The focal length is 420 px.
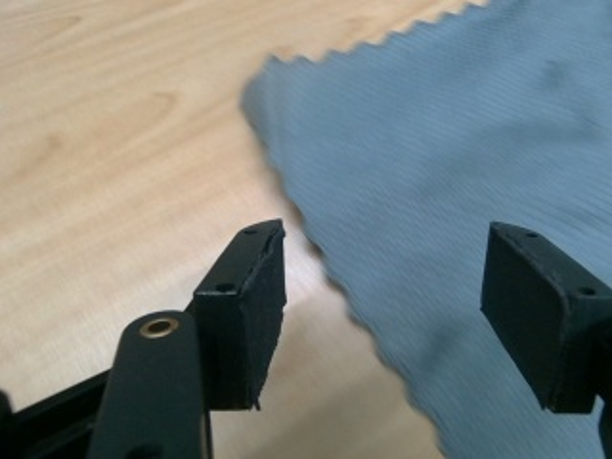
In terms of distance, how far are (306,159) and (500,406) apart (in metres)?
0.10

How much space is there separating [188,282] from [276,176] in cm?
4.4

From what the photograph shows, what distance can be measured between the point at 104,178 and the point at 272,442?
0.10 m

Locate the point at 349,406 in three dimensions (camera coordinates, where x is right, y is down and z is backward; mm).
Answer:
(11, 46, -107)

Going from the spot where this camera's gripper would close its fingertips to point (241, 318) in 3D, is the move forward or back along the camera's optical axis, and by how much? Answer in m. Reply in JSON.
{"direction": "back", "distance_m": 0.042}

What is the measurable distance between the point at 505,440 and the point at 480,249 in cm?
5.4

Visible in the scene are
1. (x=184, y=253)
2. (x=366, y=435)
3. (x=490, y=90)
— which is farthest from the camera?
(x=490, y=90)

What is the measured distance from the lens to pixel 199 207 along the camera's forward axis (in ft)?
0.45

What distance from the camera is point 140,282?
128 mm

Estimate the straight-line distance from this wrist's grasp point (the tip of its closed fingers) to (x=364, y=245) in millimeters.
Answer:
17

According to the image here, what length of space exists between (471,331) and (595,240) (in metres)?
0.05

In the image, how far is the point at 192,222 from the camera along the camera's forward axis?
13.6 cm

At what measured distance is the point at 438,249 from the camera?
0.13 metres

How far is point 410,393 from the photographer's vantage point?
108 millimetres

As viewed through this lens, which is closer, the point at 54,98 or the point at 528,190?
the point at 528,190

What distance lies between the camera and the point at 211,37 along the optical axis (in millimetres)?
177

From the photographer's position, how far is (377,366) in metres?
0.11

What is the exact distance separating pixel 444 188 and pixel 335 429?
82 mm

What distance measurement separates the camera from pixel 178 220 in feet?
0.45

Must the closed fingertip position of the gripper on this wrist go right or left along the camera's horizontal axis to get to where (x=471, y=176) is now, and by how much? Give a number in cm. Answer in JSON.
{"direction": "right", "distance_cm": 3.7}

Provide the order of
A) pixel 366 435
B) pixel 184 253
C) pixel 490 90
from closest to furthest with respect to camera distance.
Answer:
1. pixel 366 435
2. pixel 184 253
3. pixel 490 90

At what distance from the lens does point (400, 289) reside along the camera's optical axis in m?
0.12

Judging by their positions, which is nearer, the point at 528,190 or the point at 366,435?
the point at 366,435

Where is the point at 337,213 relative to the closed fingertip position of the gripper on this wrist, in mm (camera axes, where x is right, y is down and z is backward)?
(-10, -13, -22)

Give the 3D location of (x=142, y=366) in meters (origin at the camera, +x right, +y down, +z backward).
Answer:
(-0.022, 0.019, -0.059)

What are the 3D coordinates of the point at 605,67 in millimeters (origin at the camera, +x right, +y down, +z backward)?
(122, -66, -158)

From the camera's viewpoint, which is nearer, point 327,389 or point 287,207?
point 327,389
